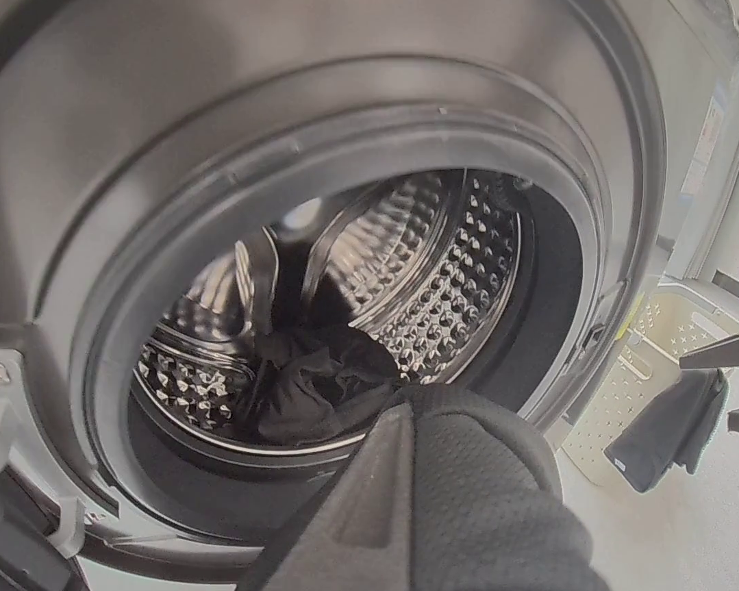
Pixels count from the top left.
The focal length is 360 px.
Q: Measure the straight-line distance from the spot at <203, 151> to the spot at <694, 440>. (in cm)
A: Somewhere around 72.7 centimetres.
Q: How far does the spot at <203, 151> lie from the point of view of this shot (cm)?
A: 8.9 centimetres or so.
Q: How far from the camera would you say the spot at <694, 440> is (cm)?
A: It's roughly 43.3 centimetres from the lens.
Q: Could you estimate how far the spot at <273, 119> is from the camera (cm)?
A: Approximately 9.1 centimetres.
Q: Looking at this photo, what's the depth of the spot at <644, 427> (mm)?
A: Depth: 477 millimetres.
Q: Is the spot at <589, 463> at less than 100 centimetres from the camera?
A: yes
